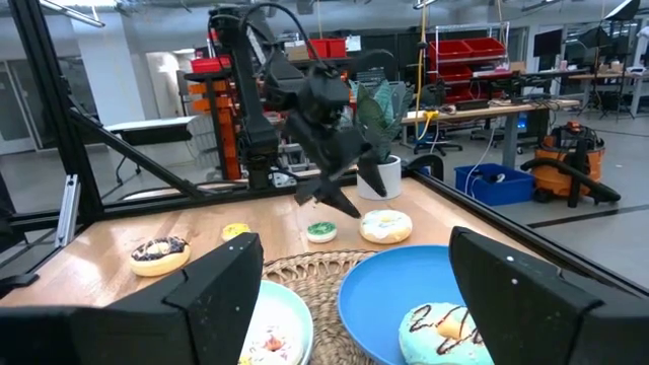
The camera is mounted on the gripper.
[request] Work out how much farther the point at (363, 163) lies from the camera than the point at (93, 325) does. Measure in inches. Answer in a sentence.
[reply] The point at (363, 163) sits deeper in the scene than the point at (93, 325), by 20.9 inches.
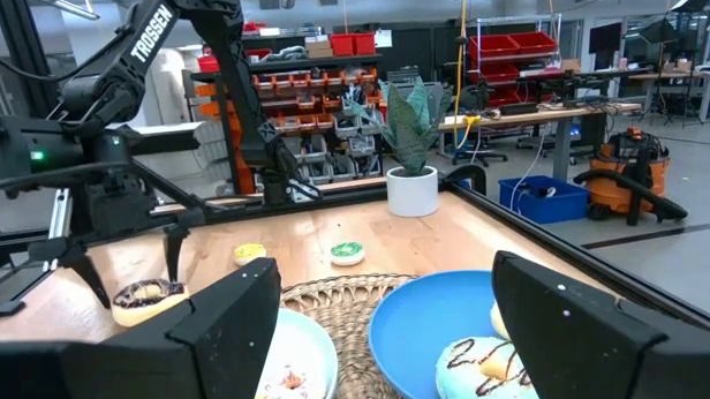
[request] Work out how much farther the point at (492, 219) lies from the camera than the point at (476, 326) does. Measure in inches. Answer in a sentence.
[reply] The point at (492, 219) sits deeper in the scene than the point at (476, 326), by 10.9 inches.
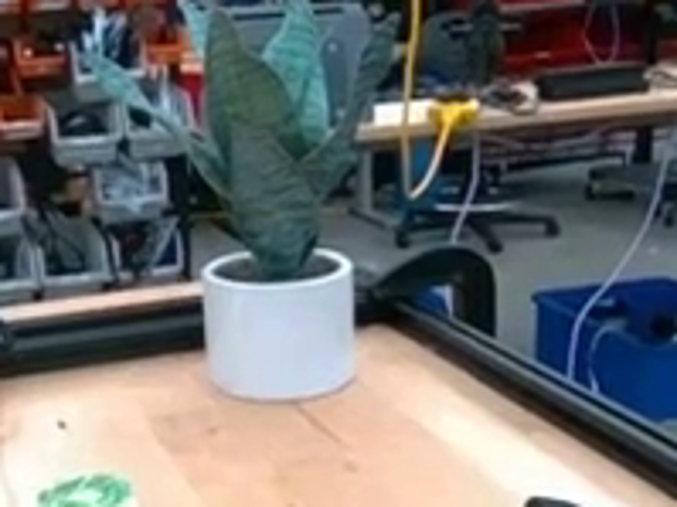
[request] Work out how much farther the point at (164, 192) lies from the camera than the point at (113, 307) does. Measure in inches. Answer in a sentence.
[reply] The point at (164, 192) sits deeper in the scene than the point at (113, 307), by 60.8 inches.
